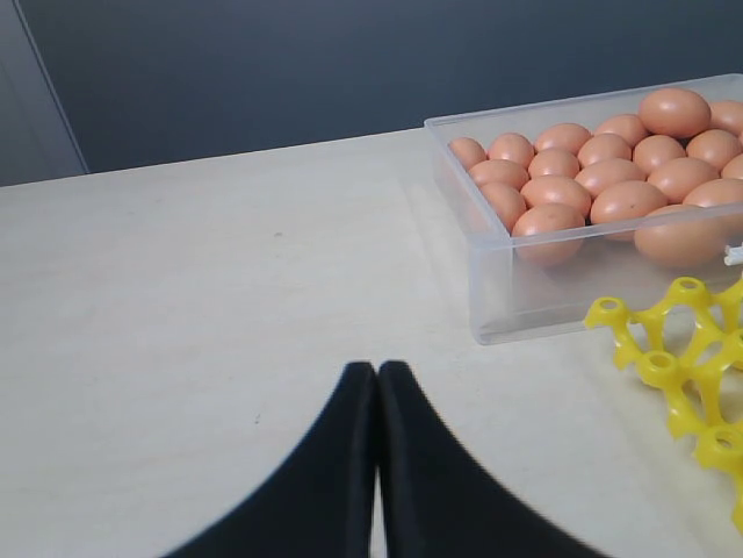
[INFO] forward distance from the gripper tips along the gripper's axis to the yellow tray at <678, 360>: 15.3 cm
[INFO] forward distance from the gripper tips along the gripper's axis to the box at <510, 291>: 21.6 cm
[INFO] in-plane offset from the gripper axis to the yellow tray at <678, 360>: 15.5 cm right, 8.1 cm down
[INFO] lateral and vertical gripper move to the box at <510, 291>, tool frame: 8.4 cm right, 7.1 cm down
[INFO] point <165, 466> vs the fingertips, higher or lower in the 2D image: lower
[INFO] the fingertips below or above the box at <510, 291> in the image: below
